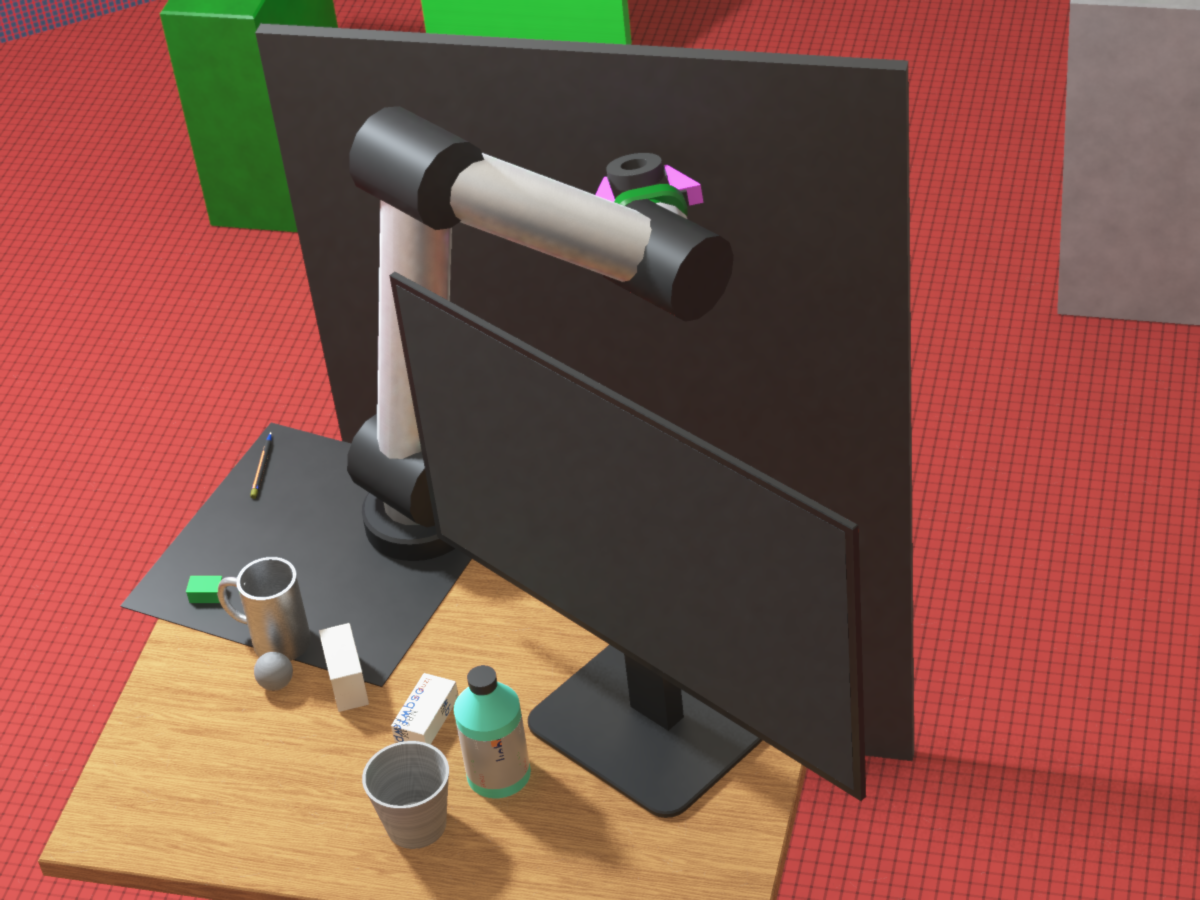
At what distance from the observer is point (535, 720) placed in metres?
2.714

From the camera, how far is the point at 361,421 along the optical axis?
3453 millimetres

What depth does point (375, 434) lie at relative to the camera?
9.474ft

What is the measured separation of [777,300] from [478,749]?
2.639 feet

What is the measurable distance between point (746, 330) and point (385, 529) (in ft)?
1.840

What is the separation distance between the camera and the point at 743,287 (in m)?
3.133

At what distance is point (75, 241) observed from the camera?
478.8cm

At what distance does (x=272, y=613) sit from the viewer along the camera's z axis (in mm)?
2770

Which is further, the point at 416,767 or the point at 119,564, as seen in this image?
the point at 119,564

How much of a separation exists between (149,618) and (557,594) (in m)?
1.509

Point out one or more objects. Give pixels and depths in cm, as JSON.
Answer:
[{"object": "monitor", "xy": [641, 565], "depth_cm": 251.2}, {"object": "box", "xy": [425, 710], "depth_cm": 271.6}]

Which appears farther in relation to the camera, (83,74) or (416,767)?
(83,74)

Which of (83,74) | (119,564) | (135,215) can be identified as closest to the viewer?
(119,564)

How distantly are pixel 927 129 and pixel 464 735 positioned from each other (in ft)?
8.226

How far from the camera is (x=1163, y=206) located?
13.665ft

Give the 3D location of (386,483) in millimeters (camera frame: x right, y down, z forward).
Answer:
(-242, 38, 2868)

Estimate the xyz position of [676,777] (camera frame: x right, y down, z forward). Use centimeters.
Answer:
(8.0, 34.2, 263.8)

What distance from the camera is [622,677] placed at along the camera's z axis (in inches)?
108.24
